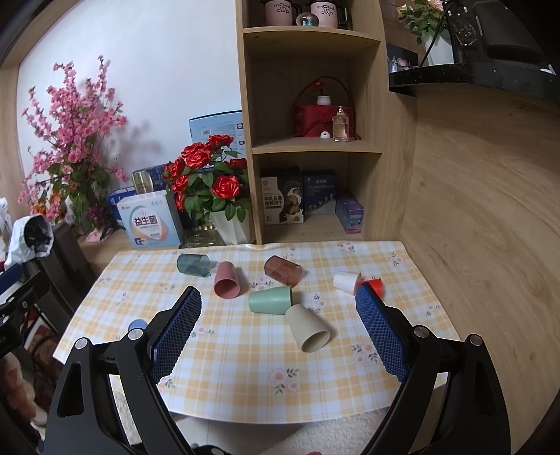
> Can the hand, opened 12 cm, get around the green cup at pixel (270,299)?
yes
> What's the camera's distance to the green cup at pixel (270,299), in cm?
Close to 48.0 cm.
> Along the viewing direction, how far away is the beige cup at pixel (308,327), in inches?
15.6 in from the camera.
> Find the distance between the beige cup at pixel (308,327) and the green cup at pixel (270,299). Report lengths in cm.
Best guess: 11.8 cm.
